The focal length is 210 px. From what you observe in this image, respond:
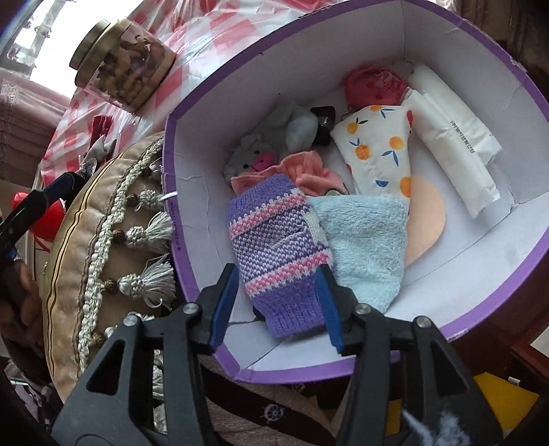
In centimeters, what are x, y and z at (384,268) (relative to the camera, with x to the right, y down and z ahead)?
(8.4, 4.3, 14.6)

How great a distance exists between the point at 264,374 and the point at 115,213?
151 mm

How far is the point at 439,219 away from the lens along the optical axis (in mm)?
158

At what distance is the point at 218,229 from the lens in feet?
0.629

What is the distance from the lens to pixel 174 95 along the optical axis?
8.28 inches

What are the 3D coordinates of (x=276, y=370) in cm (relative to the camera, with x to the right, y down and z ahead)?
(-0.1, 9.4, 10.1)

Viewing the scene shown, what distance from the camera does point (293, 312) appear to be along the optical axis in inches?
5.73

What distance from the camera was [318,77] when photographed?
206 millimetres

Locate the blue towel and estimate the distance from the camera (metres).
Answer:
[364,240], 0.156 metres

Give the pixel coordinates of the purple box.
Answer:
[469,251]

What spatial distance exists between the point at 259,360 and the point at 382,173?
18.1cm

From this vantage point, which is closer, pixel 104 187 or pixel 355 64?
pixel 104 187

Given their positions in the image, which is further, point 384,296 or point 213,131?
point 213,131

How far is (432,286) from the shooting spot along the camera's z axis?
15.1 cm

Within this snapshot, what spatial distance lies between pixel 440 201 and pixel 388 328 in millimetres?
160

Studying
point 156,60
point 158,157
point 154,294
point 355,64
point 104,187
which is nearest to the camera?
point 154,294

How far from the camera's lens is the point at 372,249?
15.2 cm

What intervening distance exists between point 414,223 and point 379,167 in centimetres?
6.4

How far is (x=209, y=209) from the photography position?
7.59 inches
